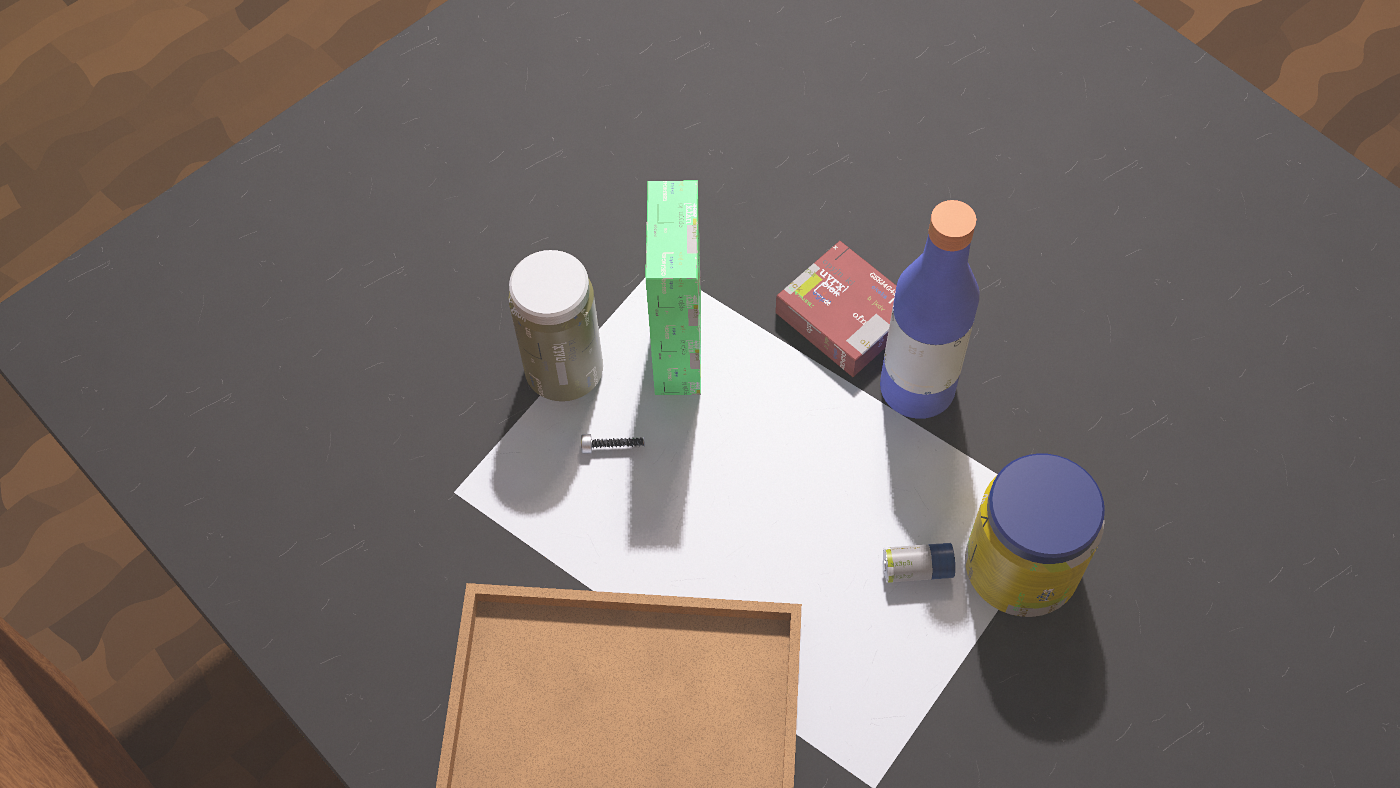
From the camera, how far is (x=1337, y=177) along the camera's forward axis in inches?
54.06

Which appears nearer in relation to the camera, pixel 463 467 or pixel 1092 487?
pixel 1092 487

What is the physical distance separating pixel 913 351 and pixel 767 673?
10.14 inches

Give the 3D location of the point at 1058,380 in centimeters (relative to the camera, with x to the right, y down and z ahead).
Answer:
(28.5, -1.1, 128.3)

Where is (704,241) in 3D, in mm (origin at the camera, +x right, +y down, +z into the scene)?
(4, -128, 1351)

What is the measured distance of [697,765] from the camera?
1.136m

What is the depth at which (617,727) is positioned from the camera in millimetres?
1150

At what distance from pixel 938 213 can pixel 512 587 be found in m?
0.410

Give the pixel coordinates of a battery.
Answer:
(918, 562)

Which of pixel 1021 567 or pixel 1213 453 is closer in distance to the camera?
pixel 1021 567

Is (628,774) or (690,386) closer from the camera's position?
(628,774)

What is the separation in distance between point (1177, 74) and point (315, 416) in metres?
0.801

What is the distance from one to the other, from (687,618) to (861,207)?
1.299 ft

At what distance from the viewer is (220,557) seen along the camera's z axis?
1.221m

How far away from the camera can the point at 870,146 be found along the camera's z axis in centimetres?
139.6

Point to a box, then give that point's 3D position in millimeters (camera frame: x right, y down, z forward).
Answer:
(674,286), at (-18, -76, 1140)

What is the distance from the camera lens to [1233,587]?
3.928ft

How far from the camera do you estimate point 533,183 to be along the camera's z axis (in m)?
1.382

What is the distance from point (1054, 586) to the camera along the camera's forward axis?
1.132 meters
